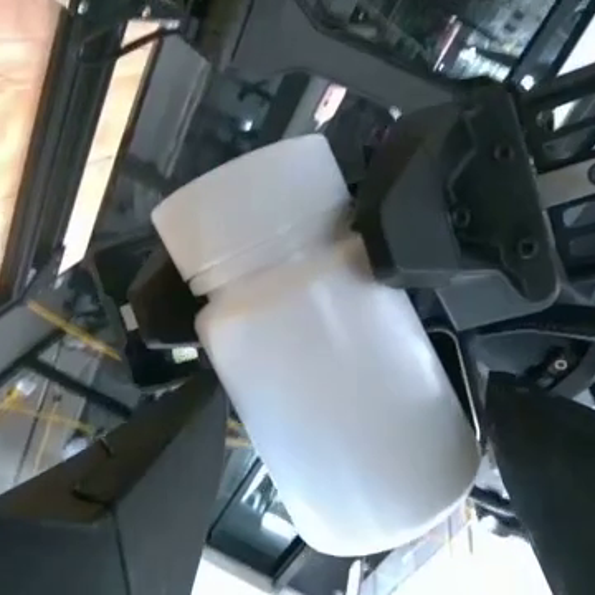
1. The white bottle near (x=331, y=374) - up or down from the gripper's centerline in the wrist image? Use a full sentence.
In the camera picture, the vertical way to aim at the white bottle near (x=331, y=374) is up.
